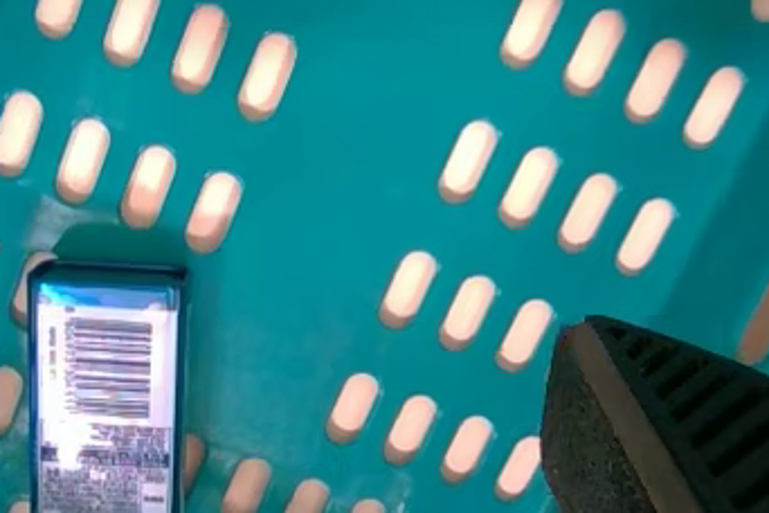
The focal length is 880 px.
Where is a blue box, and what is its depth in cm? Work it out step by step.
Position in the image: (109, 415)
Endpoints: (30, 412), (178, 412)
Size in pixels = 178 − 30 = 148 px
Actual size ≈ 3.7 cm
Depth = focal length × actual size ÷ size in pixels = 880 × 3.7 ÷ 148 = 22.0 cm
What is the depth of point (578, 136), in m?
0.228
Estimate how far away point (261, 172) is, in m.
0.228
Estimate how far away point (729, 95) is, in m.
0.226
